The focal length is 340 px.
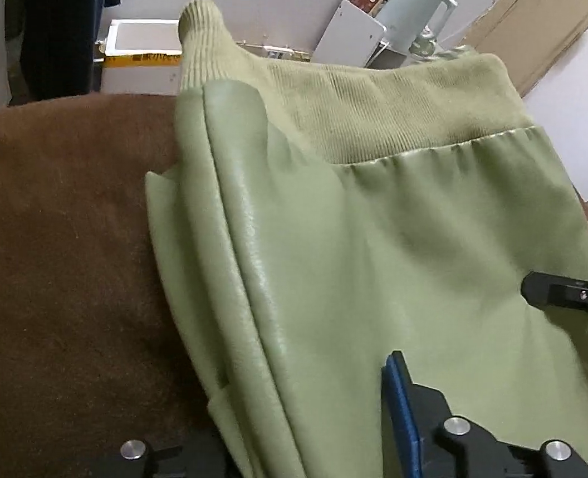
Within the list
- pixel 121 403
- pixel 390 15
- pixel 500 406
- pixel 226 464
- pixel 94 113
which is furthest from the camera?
pixel 390 15

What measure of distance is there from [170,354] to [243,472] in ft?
0.20

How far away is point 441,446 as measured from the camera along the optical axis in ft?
0.21

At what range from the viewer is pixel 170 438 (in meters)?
0.10

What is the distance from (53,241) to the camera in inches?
4.44

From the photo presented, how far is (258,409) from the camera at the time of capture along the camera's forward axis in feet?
0.20

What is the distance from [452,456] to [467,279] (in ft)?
0.35

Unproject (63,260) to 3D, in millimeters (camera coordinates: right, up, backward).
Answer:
(-91, -5, -111)

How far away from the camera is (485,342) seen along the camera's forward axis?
0.449 feet

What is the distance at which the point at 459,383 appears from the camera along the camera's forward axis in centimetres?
12.2

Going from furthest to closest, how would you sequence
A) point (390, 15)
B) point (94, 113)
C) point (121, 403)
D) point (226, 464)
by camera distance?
1. point (390, 15)
2. point (94, 113)
3. point (121, 403)
4. point (226, 464)

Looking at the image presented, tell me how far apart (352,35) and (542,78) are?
189.7 centimetres

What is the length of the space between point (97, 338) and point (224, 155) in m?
0.08

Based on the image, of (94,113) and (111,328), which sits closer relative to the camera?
(111,328)

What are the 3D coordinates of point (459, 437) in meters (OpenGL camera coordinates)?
(0.037, -0.045, -0.062)

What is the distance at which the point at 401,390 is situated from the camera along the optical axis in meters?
0.09

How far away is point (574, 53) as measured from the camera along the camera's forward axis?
5.068ft

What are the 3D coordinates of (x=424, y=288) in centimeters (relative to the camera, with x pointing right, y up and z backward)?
(5.6, -2.1, -14.0)

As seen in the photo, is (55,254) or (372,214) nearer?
(55,254)

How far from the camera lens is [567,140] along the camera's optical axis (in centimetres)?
178.0

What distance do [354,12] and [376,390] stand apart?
3.935 feet

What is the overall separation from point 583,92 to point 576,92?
2.50 inches

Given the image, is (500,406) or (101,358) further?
(500,406)
